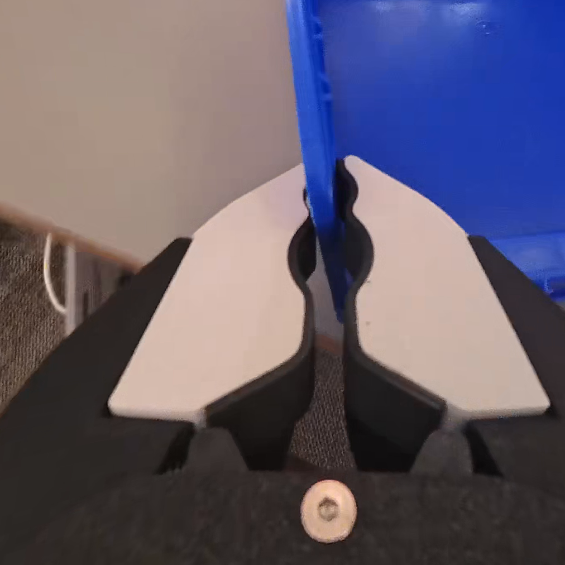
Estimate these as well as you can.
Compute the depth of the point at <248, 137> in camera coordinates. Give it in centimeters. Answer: 20.6 centimeters
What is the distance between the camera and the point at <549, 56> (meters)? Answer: 0.205 meters
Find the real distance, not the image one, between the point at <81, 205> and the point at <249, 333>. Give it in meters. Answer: 0.154 meters
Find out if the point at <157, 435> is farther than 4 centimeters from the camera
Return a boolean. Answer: true
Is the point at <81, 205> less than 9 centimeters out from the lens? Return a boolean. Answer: false
